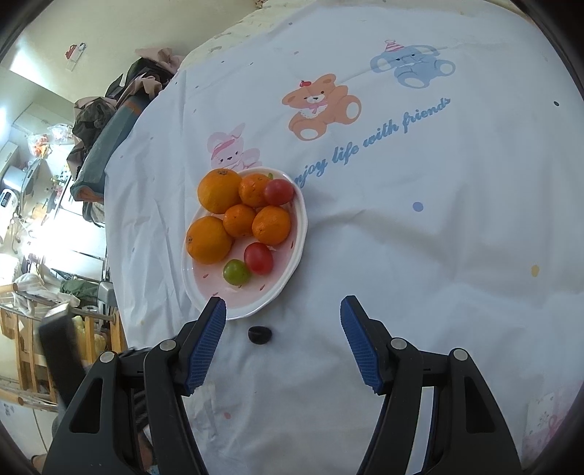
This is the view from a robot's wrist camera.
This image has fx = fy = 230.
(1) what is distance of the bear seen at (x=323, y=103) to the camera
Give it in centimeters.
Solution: 26.6 cm
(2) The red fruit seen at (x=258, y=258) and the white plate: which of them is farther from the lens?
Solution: The white plate
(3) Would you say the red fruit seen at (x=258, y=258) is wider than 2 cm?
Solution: Yep
